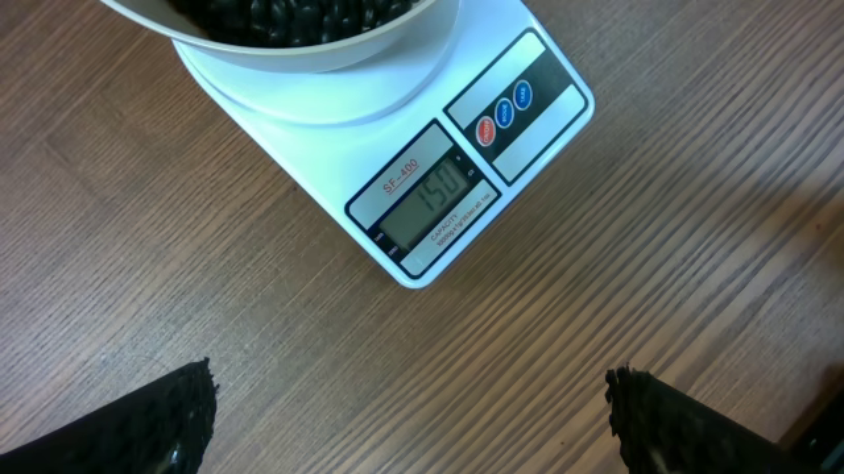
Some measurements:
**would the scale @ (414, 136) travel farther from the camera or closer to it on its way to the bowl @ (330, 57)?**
Closer

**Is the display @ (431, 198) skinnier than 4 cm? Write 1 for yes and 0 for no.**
1

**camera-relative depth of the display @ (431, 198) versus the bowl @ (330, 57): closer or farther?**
Farther

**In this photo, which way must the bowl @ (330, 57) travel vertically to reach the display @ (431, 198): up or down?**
Down

